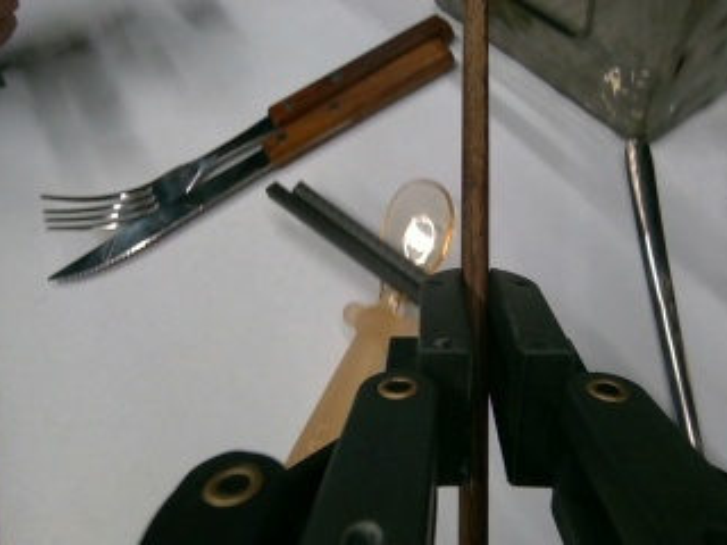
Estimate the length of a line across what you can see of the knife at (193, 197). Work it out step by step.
Actual span ≈ 20.3 cm
Edges: (52, 281), (446, 49)
Span in the image = √((446 - 52)² + (281 - 49)²) = 457 px
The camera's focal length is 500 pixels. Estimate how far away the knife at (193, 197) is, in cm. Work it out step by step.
Depth = focal length × actual span / span in the image = 500 × 20.3 / 457 = 22.2 cm
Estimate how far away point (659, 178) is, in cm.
18.6
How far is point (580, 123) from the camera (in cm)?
20.4
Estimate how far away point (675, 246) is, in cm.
17.1
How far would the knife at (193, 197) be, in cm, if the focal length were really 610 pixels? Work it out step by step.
Depth = focal length × actual span / span in the image = 610 × 20.3 / 457 = 27.1 cm
